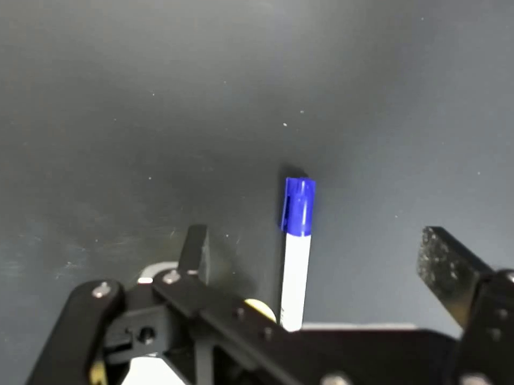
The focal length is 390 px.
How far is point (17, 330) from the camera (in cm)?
30.0
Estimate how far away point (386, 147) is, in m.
0.26
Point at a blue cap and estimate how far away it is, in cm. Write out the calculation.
Pixel: (298, 198)
Endpoints: (295, 235), (300, 177)
Size in pixels = sqrt((300 - 295)^2 + (235 - 177)^2) = 58 px
Physical size: about 3.9 cm
Depth = focal length * physical size / size in pixels = 390 * 3.9 / 58 = 26.2 cm
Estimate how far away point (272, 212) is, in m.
0.27
